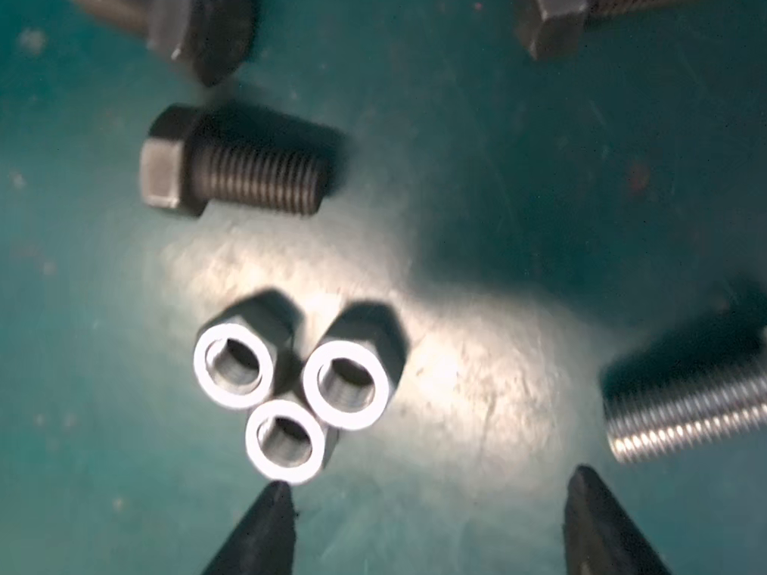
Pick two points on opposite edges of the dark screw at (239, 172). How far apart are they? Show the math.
Actual size ≈ 4.3 cm
Edge pixels: (142, 148), (323, 194)
Apparent size = √((323 − 142)² + (194 − 148)²) = 187 px
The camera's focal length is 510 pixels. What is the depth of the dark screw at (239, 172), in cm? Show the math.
Depth = focal length × actual size / apparent size = 510 × 4.3 / 187 = 11.7 cm
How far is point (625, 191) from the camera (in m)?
0.121
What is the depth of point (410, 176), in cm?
13.0
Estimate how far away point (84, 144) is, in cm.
14.4
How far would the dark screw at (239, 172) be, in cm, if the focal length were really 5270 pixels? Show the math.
Depth = focal length × actual size / apparent size = 5270 × 4.3 / 187 = 121.2 cm
